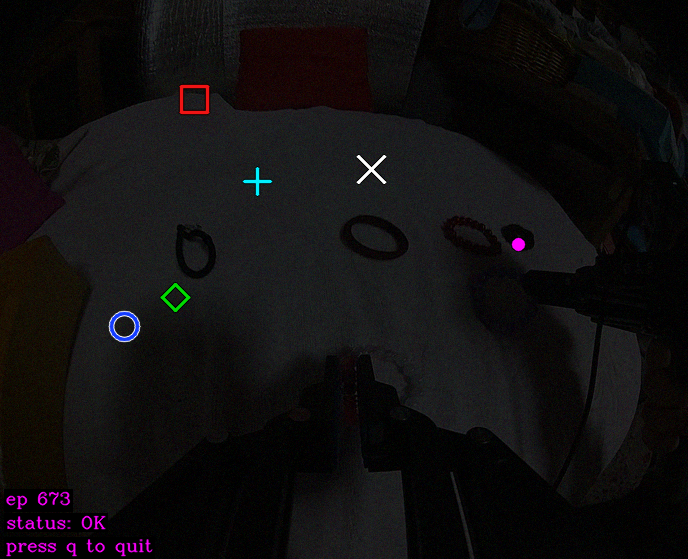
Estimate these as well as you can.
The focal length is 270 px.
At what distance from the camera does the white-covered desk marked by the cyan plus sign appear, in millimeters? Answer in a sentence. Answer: The white-covered desk marked by the cyan plus sign sits about 254 mm away.
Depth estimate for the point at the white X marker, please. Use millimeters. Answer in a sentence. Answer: It's roughly 297 mm from the lens.
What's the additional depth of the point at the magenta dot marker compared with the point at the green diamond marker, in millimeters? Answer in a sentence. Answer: My estimate is 96 mm.
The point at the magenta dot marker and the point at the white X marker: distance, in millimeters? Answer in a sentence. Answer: I'd say 200 mm.
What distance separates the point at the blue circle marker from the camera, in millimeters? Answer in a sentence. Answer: Its depth is about 139 mm.
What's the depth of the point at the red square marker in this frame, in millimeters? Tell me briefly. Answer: 381 mm.
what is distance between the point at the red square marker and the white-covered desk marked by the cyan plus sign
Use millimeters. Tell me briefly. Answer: 398 mm
